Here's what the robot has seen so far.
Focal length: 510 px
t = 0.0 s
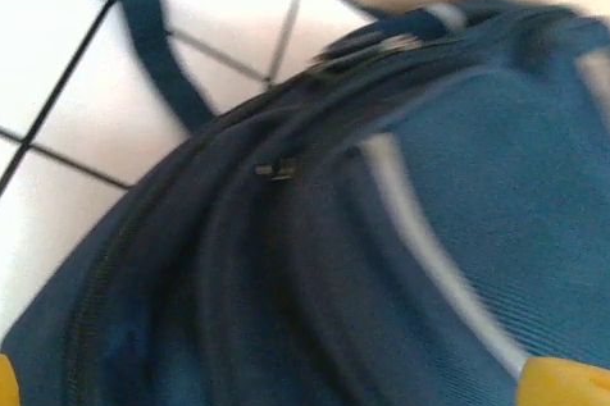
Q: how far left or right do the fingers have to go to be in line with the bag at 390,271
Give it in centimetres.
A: Estimate: 3.7 centimeters right.
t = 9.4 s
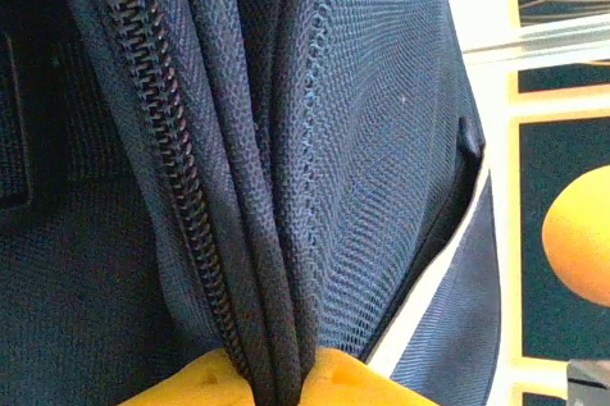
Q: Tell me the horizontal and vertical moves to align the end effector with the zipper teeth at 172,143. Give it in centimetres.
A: 1.4 centimeters left and 4.7 centimeters up to line up with the zipper teeth at 172,143.
